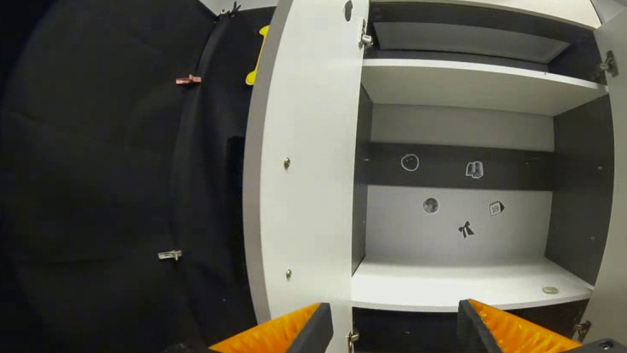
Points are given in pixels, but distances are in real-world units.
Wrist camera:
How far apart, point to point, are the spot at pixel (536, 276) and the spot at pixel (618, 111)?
about 42.0 cm
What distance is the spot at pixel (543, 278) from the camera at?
about 36.8 cm
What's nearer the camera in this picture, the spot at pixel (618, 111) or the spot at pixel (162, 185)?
the spot at pixel (618, 111)
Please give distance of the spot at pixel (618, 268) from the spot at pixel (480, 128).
about 50.3 cm
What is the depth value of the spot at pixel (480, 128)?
about 57.8 cm
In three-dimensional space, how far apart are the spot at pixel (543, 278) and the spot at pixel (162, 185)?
about 113.8 cm
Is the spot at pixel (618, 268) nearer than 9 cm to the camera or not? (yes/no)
no
